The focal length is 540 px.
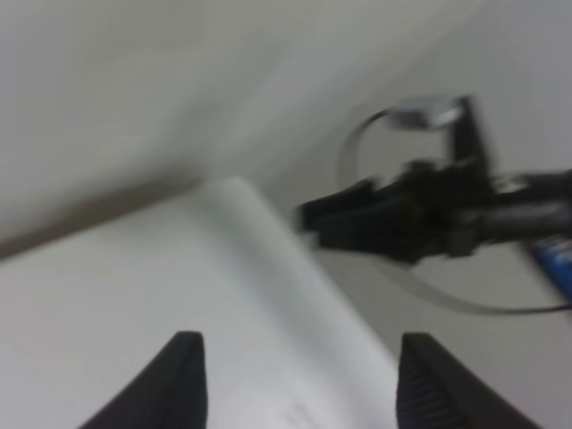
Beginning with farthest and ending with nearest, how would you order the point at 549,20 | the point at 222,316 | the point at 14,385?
1. the point at 549,20
2. the point at 222,316
3. the point at 14,385

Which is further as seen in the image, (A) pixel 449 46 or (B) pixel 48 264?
(A) pixel 449 46

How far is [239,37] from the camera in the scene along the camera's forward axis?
0.480 meters

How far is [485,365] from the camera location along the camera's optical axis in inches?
40.01

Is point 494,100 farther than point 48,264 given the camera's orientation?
Yes

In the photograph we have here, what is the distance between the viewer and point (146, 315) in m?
0.497

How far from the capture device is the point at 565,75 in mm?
838

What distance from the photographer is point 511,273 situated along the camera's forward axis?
96.3cm

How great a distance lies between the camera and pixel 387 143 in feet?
3.205

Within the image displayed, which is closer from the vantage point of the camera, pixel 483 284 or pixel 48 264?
pixel 48 264

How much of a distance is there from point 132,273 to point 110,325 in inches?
2.71

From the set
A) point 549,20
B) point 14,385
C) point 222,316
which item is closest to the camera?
point 14,385

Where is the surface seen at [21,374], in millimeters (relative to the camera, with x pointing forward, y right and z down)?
(381, -183, 113)

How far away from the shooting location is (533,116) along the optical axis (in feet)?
2.848

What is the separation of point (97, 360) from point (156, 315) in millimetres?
85

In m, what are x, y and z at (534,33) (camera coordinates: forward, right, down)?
(0.845, 0.383, -0.273)

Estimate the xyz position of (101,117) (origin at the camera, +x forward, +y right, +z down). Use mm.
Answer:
(464, -156, -79)

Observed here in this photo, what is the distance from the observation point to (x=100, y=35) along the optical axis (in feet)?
1.190

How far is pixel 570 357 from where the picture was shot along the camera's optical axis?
94.6cm

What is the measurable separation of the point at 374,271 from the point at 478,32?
46.8 cm

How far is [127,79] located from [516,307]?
0.809 meters

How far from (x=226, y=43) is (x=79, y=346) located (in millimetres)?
278

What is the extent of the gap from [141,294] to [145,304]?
0.034ft
